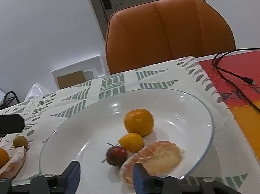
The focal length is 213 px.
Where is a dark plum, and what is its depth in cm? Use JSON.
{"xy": [115, 155], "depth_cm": 23.3}
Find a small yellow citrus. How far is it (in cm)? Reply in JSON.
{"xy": [131, 142], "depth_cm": 24.3}
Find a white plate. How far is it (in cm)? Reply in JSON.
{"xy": [190, 110], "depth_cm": 24.6}
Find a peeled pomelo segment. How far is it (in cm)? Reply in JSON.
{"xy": [159, 159], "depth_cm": 21.2}
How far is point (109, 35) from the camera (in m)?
0.71
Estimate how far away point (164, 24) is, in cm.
72.3
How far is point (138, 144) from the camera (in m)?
0.24
